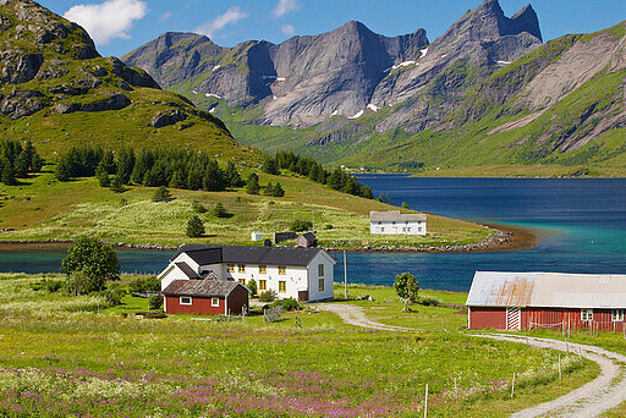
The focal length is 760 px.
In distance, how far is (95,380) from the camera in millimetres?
35282

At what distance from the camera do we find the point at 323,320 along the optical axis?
74200mm

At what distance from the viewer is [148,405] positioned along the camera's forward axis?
31372 millimetres

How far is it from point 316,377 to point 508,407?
436 inches

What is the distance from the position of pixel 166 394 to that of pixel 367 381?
11870 mm

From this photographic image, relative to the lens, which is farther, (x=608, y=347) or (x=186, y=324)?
(x=186, y=324)

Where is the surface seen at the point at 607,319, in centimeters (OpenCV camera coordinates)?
(2614, 993, 6573)

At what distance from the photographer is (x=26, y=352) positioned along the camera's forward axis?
4864 cm

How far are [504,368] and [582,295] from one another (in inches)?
972

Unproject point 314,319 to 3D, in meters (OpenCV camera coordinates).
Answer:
(0.25, 11.22, 75.17)

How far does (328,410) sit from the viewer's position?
3326 cm

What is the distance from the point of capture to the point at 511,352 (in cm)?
5262

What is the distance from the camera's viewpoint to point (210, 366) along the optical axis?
45.0m

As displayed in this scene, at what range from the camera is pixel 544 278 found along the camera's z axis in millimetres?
70295

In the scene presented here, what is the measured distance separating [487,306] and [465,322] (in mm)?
3932

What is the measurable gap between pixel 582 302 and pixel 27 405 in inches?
2021

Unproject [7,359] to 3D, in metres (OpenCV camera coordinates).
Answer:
(-17.58, 8.84, 44.04)

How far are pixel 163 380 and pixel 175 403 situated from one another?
19.5 feet

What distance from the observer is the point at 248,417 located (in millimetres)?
30638
